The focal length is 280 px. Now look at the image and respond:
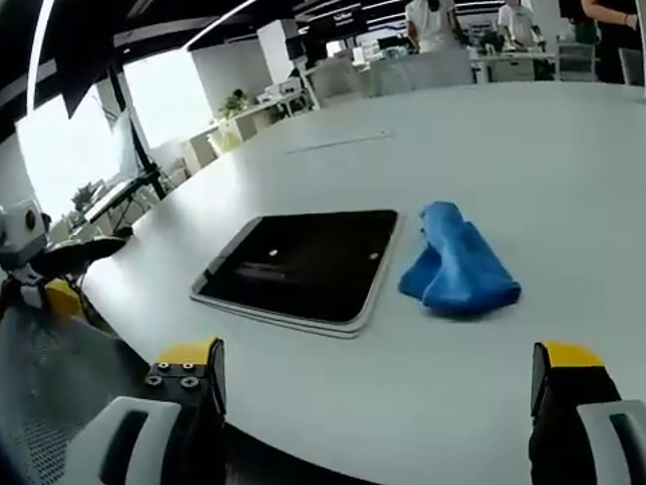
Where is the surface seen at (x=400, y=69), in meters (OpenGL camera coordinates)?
(0.318, 0.749, -1.023)

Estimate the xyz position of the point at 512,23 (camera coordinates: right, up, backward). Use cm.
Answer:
(229.0, 275.3, -213.7)

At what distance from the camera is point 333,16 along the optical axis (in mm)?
2350

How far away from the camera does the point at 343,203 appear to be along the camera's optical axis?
374mm

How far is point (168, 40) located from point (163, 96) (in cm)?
120.1

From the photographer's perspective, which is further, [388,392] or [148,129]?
[148,129]

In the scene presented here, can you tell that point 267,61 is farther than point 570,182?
Yes

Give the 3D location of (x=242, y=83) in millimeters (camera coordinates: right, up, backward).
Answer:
(-1837, 3301, -5195)

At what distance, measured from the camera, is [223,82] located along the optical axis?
488.5 cm

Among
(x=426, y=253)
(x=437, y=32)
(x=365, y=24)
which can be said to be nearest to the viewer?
(x=426, y=253)

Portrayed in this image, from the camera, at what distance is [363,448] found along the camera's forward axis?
13.3 cm

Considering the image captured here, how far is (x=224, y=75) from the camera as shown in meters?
4.880

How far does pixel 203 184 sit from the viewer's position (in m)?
0.780

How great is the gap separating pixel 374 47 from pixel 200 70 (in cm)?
361.4

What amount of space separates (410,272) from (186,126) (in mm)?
5467

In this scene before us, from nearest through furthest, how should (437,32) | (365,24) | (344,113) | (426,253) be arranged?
(426,253) → (344,113) → (437,32) → (365,24)

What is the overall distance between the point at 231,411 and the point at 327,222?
0.237 meters

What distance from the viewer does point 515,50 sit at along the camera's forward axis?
2.117 metres

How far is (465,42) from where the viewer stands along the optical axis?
1699 millimetres

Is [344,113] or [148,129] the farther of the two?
[148,129]

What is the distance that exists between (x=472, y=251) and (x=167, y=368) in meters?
0.198

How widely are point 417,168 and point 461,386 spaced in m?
0.323

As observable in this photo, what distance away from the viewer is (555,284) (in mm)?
158
